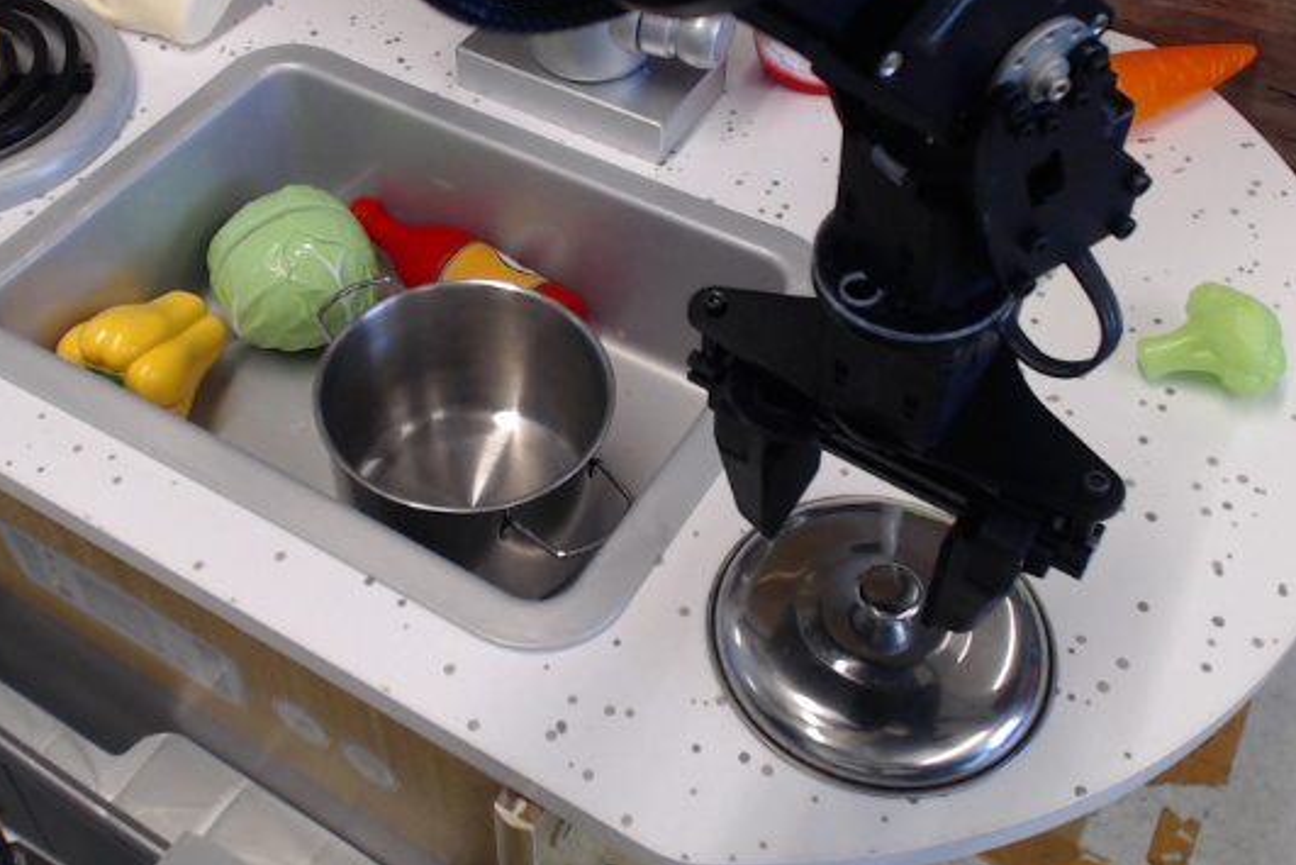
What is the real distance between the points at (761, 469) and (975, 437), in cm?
5.6
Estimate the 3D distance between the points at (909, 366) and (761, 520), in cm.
9.1
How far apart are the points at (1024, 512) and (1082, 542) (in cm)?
1.4
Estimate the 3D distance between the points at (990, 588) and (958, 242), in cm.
10.2
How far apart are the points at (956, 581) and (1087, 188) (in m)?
0.113
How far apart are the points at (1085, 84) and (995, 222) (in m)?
0.028
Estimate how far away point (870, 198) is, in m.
0.270
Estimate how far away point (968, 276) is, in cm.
27.2
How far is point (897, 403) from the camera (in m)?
0.305
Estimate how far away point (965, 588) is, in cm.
33.3
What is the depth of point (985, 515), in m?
0.322
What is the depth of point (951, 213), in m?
0.253
